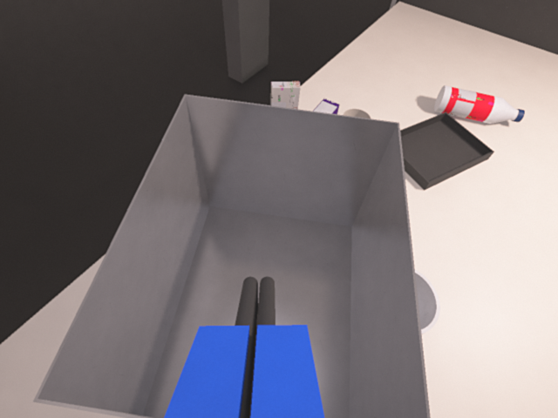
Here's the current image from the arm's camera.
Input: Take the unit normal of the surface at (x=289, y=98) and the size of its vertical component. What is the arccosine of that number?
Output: 90 deg.
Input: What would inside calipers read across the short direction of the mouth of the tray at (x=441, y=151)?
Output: 14.1cm.
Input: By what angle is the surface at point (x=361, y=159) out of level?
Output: 90 deg.
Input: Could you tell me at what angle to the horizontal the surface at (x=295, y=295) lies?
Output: 0 deg.
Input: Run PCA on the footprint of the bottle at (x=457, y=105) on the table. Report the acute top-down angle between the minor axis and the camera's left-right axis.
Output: 77 deg.
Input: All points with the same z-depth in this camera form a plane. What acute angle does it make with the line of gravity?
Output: 55 deg.
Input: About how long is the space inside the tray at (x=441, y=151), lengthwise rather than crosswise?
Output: 19.1cm.
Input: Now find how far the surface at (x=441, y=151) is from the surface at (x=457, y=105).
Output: 13.2cm.
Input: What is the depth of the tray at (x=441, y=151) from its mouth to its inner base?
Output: 2.2cm.
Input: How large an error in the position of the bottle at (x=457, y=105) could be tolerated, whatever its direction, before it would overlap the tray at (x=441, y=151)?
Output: 0.8cm.
